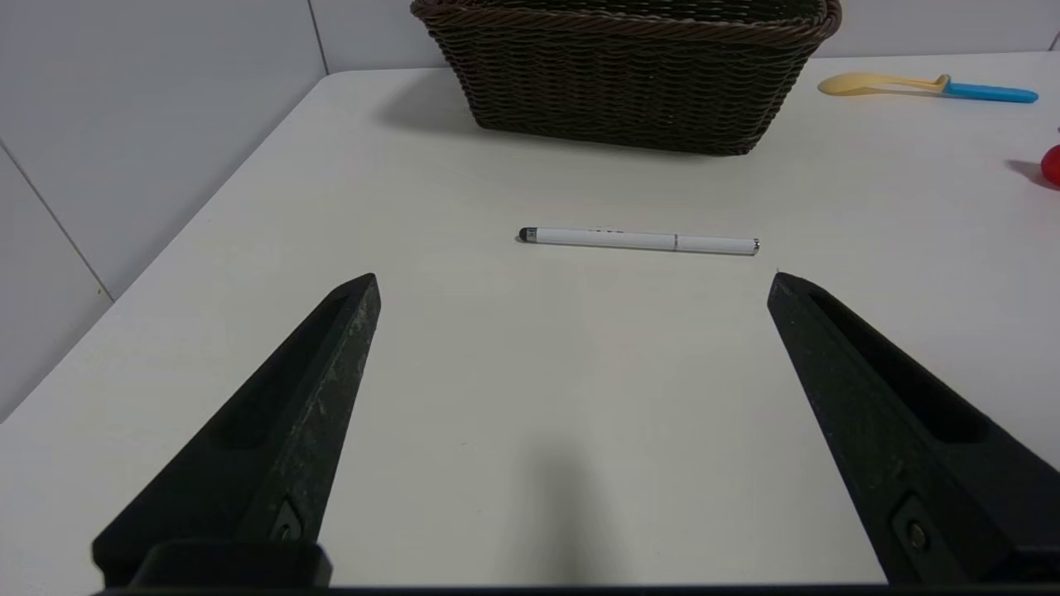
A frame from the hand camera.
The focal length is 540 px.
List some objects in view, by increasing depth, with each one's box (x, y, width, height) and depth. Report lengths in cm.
- white stylus pen: [519, 228, 240, 28]; 34.2 cm
- brown wicker basket: [412, 0, 429, 155]; 37.1 cm
- yellow and blue spoon: [818, 72, 220, 31]; 50.1 cm

